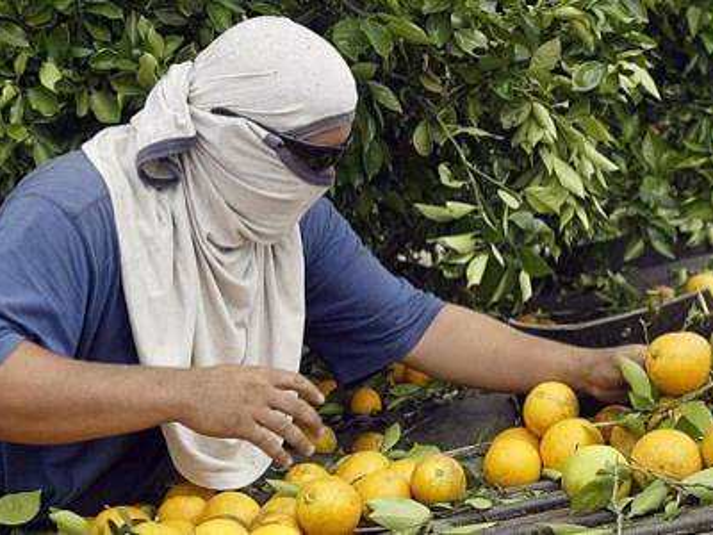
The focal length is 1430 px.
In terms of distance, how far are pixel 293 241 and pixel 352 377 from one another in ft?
1.42

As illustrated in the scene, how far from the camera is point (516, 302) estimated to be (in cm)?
383

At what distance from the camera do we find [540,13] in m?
3.24

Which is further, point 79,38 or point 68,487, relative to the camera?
point 79,38

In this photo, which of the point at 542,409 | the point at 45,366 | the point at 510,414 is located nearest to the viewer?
the point at 45,366

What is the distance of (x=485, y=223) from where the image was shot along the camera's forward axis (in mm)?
3334

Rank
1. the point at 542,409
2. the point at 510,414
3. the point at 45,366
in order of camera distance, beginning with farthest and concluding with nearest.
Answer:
1. the point at 510,414
2. the point at 542,409
3. the point at 45,366

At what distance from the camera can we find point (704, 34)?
3.92m

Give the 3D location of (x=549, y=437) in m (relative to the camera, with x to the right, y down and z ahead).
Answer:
(0.37, 0.32, 2.71)

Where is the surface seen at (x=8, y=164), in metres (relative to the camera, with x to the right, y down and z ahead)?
(-0.76, -0.22, 3.15)

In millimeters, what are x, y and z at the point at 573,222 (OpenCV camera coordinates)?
(541, -114, 3554)

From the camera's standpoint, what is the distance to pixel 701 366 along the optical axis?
273 cm

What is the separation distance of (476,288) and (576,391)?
0.63m

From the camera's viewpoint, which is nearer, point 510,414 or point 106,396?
point 106,396

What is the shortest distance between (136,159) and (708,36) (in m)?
1.91

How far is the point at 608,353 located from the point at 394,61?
34.7 inches

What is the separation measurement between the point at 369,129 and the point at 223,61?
24.7 inches

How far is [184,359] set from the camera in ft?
8.79

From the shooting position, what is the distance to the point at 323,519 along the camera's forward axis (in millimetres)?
2421

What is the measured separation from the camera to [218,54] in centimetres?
267

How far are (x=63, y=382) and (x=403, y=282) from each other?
1.06 m

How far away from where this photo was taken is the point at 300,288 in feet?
9.62

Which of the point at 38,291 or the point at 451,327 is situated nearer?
the point at 38,291
